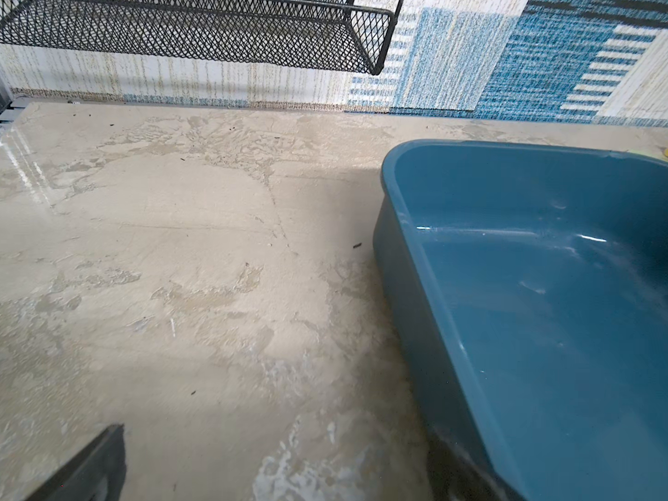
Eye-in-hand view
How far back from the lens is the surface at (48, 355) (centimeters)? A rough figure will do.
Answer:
15 centimeters, roughly.
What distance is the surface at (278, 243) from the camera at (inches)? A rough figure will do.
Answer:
Approximately 9 inches.
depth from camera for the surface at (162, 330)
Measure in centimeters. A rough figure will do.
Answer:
17 centimeters or so.
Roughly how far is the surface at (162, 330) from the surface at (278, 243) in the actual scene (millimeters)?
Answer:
I get 98 millimeters.
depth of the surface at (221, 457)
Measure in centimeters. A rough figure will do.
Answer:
Depth: 14 centimeters.
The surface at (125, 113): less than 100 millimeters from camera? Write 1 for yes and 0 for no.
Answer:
0
